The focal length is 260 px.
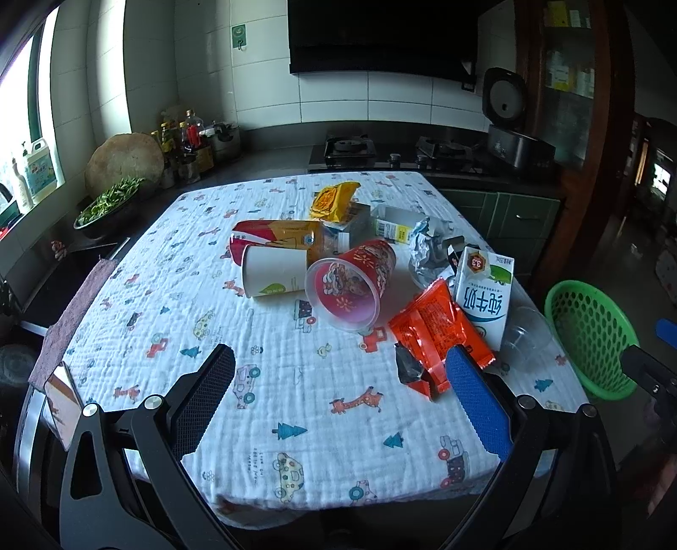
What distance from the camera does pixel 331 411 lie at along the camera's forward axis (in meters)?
0.23

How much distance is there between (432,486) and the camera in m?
0.16

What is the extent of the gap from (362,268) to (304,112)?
3.761ft

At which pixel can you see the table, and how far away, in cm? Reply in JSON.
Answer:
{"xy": [296, 381], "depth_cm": 25.4}

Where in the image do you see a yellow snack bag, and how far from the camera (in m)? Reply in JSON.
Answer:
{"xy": [332, 201], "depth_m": 0.426}

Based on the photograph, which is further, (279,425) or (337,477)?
(279,425)

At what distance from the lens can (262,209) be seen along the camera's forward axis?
0.58m

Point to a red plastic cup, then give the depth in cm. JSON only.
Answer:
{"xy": [351, 288], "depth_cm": 33.3}

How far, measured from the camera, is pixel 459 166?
2.983 feet

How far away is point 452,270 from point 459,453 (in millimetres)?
228

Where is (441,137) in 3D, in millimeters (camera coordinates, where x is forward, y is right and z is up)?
(1162, 528, 711)

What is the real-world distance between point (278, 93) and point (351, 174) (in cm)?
71.3

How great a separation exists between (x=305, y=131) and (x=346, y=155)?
0.36 m

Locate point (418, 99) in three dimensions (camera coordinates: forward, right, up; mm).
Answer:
(1049, 386, 862)

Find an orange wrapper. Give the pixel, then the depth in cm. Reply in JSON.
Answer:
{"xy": [440, 334], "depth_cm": 24.7}

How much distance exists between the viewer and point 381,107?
1082 millimetres

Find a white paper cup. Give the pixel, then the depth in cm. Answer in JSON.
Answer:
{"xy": [271, 275], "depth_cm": 32.2}

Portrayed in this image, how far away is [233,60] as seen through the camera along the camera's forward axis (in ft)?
2.84

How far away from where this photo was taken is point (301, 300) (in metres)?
0.35

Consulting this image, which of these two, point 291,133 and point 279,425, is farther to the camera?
point 291,133

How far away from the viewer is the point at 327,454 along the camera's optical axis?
0.632 feet

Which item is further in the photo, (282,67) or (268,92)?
(268,92)
